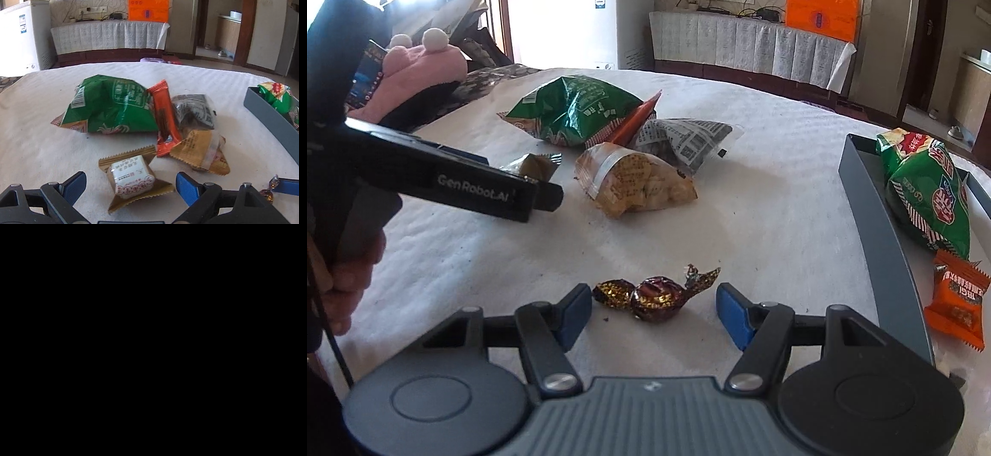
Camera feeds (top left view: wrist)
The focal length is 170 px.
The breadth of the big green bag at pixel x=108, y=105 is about 10.0 centimeters.
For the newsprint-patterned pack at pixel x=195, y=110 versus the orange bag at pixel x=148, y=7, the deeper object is the orange bag.
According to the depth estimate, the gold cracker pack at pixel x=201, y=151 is 16.2 centimeters from the camera.
